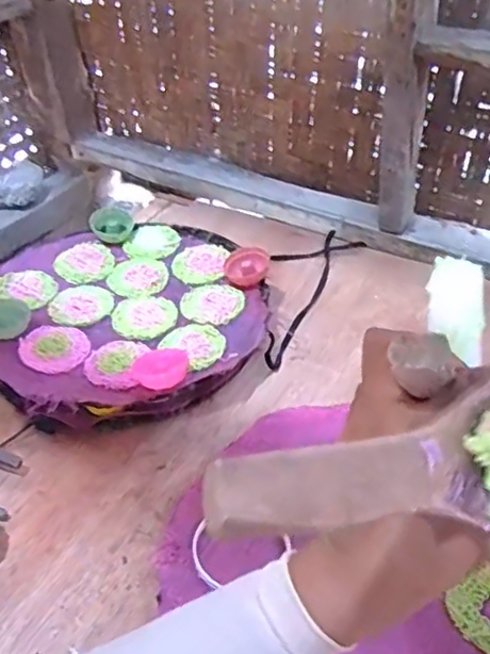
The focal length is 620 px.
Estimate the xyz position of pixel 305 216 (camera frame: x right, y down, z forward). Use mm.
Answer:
(105, -191, 1106)

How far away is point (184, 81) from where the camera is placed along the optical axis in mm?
1203

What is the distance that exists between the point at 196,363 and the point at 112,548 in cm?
21.9

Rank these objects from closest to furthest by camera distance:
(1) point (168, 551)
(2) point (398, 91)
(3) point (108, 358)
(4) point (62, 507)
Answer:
(1) point (168, 551)
(4) point (62, 507)
(3) point (108, 358)
(2) point (398, 91)

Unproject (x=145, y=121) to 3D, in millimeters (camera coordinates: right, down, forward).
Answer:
(-210, -428, 1335)

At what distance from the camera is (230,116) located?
1201mm

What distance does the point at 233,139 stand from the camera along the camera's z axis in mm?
1227

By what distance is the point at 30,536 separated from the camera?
0.592 meters

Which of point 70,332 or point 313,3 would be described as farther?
point 313,3

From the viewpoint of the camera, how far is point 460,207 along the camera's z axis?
105.6 centimetres

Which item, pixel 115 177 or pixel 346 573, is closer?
pixel 346 573

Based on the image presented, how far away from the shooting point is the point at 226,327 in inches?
30.41

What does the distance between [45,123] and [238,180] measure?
479mm

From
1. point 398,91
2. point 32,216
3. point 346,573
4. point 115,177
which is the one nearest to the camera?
point 346,573

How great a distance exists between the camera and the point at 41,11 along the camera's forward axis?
1213mm

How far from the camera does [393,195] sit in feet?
3.223

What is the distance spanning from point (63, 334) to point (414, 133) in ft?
1.999

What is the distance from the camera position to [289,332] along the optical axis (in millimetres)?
814

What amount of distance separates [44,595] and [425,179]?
862mm

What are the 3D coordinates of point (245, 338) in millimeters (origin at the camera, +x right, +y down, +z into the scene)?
(0, 14, 734)

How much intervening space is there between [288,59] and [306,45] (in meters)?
0.038

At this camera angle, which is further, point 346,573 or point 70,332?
point 70,332

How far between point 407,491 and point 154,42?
1174 mm
